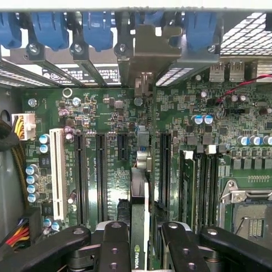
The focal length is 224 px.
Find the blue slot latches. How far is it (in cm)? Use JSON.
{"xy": [51, 25], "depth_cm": 8.6}
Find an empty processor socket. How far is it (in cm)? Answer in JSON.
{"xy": [252, 217], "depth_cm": 22.6}
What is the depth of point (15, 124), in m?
0.188
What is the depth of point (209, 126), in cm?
21.5
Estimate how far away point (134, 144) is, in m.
0.216
